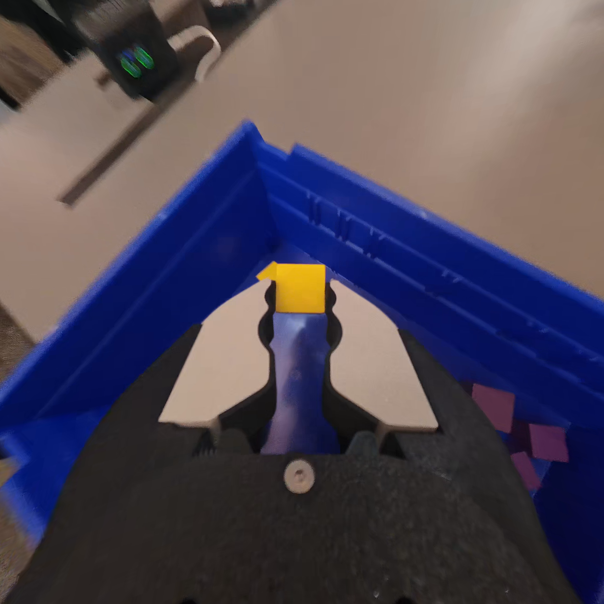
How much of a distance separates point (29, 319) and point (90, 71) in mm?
326

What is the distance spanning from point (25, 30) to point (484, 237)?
9.839ft

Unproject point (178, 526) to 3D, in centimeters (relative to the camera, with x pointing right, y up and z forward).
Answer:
(-2.1, -3.8, 4.3)

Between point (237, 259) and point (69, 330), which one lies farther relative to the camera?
point (237, 259)

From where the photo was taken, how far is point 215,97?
0.30 metres

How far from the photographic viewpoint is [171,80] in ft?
1.02

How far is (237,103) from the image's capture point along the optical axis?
0.29 metres

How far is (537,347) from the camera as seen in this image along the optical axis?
0.459ft

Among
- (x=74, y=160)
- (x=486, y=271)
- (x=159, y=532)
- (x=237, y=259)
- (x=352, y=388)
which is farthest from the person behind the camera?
(x=74, y=160)

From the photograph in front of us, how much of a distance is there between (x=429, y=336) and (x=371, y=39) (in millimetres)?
344

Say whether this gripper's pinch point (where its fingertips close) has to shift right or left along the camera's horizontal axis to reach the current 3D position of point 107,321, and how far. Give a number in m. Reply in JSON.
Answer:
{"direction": "left", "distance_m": 0.108}

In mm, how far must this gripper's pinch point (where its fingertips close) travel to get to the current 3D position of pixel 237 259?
84

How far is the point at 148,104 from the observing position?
0.30m

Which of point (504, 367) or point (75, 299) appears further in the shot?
point (75, 299)

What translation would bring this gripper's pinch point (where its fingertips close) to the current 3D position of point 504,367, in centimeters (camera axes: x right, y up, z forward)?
(13.9, -5.5, 3.0)

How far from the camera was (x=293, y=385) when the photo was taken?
0.667 feet

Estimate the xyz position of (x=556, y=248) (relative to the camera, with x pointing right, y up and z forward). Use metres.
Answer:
(0.213, 0.045, 0.212)

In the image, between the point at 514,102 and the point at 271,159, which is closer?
the point at 271,159

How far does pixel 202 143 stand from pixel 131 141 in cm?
8.7

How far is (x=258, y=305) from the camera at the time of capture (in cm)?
10.4

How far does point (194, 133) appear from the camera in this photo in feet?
0.93

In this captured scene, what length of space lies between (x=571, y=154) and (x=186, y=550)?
1.215 ft

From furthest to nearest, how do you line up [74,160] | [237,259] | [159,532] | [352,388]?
1. [74,160]
2. [237,259]
3. [352,388]
4. [159,532]

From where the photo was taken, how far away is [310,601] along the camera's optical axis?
3.6 centimetres

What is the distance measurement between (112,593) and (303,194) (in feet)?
0.56

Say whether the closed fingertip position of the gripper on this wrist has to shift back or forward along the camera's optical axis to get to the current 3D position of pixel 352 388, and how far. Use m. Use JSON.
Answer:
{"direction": "back", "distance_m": 0.072}

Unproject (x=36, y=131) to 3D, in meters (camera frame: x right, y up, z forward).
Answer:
(-0.327, 0.210, 0.312)
